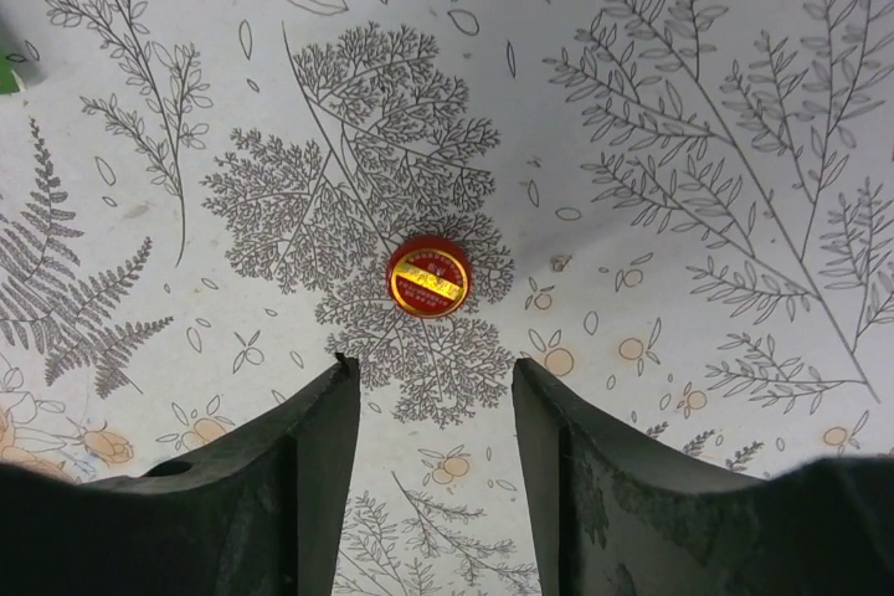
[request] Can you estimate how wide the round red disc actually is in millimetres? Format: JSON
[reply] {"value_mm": 25}
